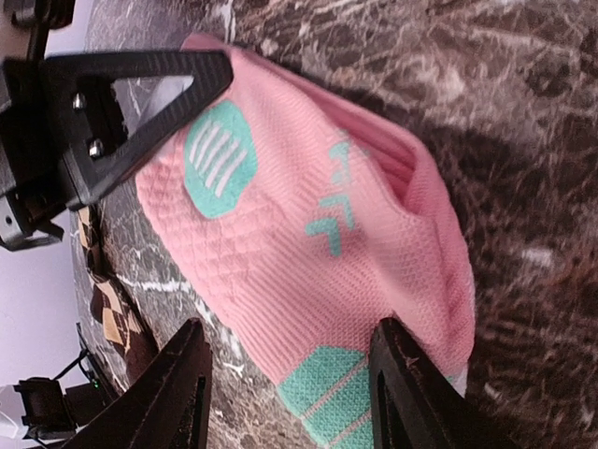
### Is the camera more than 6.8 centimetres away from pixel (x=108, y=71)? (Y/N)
Y

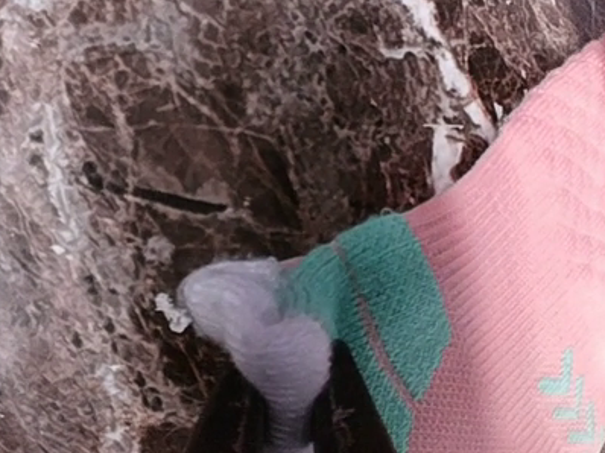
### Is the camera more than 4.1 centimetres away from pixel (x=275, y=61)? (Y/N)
Y

